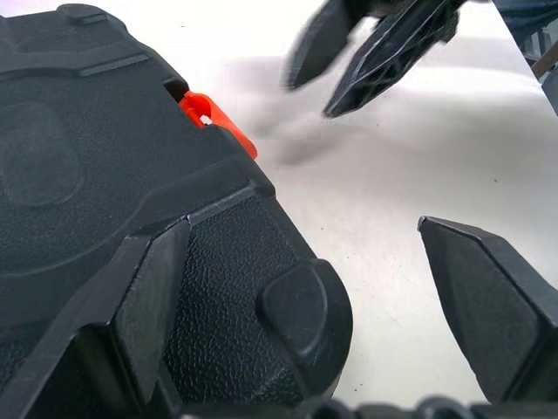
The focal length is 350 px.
Q: What distance is pixel [56, 79] from the camera at?
1. 15.2 centimeters
2. 23.0 centimeters
A: 1. 15.2 centimeters
Q: What distance is pixel [23, 129] from the camera at?
1. 1.2 centimeters
2. 2.7 centimeters
3. 13.2 centimeters
4. 6.0 centimeters
A: 3. 13.2 centimeters
Q: What distance is pixel [389, 258] from the camera at?
1. 11.5 centimeters
2. 16.2 centimeters
3. 5.8 centimeters
4. 8.2 centimeters
A: 2. 16.2 centimeters
Q: What distance is pixel [336, 55] from the camera at?
1. 18.0 centimeters
2. 30.5 centimeters
A: 1. 18.0 centimeters
Q: What distance is pixel [71, 244] from the camera at?
1. 10.6 centimeters
2. 20.1 centimeters
A: 1. 10.6 centimeters
Q: What distance is pixel [168, 403] from the camera at?
1. 11.7 centimeters
2. 7.7 centimeters
A: 2. 7.7 centimeters
Q: What's the distance to pixel [204, 269] from the camera position?
1. 22.1 centimeters
2. 45.5 centimeters
3. 93.6 centimeters
4. 10.7 centimeters
A: 4. 10.7 centimeters
Q: Could you tell me how far apart pixel [71, 244] and pixel [168, 403] really are?
1. 1.3 centimeters
2. 3.5 centimeters
3. 2.1 centimeters
4. 5.9 centimeters
A: 4. 5.9 centimeters
